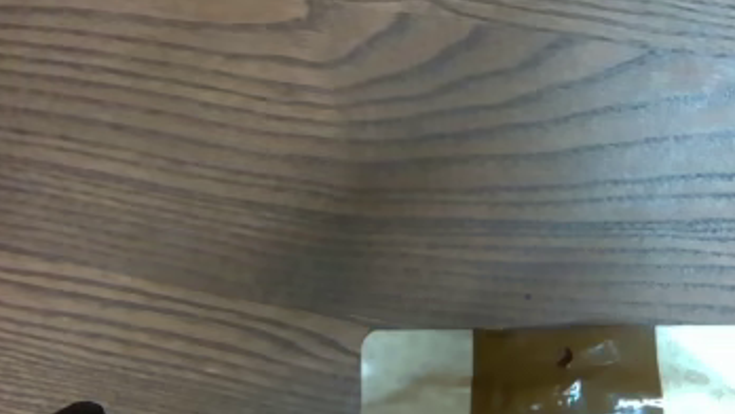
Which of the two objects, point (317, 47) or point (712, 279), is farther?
point (317, 47)

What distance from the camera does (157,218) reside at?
29.3 centimetres

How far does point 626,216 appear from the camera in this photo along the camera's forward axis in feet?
0.81

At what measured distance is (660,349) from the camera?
0.24 metres

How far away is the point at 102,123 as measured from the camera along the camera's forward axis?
0.30 metres

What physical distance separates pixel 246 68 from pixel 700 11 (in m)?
0.17

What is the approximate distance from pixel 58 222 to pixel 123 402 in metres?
0.08

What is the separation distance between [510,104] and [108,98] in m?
0.16

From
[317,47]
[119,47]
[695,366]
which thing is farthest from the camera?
[119,47]

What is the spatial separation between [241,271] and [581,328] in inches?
5.35

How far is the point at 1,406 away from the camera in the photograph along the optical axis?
318 mm

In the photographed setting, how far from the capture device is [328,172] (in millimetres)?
273

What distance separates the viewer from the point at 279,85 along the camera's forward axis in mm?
276

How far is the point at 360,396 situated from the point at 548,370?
0.250 ft

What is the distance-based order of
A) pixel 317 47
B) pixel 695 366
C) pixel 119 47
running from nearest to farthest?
pixel 695 366 < pixel 317 47 < pixel 119 47

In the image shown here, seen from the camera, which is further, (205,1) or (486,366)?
(205,1)

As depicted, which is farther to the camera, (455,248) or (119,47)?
(119,47)

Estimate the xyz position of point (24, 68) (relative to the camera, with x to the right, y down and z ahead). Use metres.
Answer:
(-0.139, -0.057, 0.303)

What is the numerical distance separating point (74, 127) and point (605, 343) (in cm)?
22.9

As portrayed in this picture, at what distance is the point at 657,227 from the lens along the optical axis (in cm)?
24.3

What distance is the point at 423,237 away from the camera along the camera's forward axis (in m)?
0.27

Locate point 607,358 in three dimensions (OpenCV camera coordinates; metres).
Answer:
(0.088, 0.056, 0.244)

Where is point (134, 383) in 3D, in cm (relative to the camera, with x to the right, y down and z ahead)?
(-9.5, 7.3, 30.1)
